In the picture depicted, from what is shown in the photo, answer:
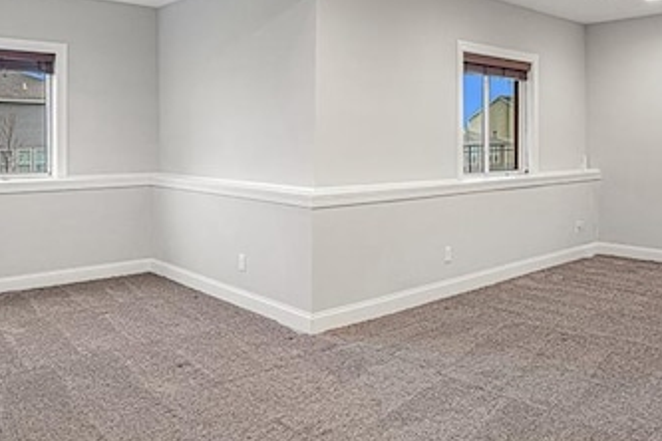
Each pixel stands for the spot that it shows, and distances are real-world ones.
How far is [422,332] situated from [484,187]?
174 cm

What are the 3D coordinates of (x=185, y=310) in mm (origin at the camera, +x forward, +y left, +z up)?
(4759, 1067, -644)

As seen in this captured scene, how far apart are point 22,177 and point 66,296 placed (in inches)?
45.1

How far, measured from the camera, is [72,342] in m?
4.03

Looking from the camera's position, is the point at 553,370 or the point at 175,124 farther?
the point at 175,124

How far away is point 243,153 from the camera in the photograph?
4.94m

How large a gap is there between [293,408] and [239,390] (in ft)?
1.13

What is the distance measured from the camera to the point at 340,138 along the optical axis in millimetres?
4499

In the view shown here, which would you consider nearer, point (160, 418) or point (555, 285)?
point (160, 418)

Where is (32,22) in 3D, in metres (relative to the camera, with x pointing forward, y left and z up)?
(5.18, 2.53, 1.68)

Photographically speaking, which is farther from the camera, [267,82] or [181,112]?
[181,112]

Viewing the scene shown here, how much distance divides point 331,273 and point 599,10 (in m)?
4.05

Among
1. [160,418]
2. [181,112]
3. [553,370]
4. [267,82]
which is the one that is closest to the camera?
[160,418]

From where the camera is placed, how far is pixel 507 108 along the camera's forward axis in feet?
21.1

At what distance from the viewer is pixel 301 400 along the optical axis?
3.27 meters

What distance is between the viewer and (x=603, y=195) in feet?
23.4

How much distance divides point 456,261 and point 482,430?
2469 millimetres

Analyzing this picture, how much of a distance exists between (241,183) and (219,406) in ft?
6.71

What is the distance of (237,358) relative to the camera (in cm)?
383

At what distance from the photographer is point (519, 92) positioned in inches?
253

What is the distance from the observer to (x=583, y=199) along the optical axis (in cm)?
694

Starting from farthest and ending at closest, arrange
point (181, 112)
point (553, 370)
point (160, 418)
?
point (181, 112)
point (553, 370)
point (160, 418)

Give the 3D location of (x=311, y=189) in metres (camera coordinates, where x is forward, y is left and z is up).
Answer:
(4.34, 0.14, 0.22)
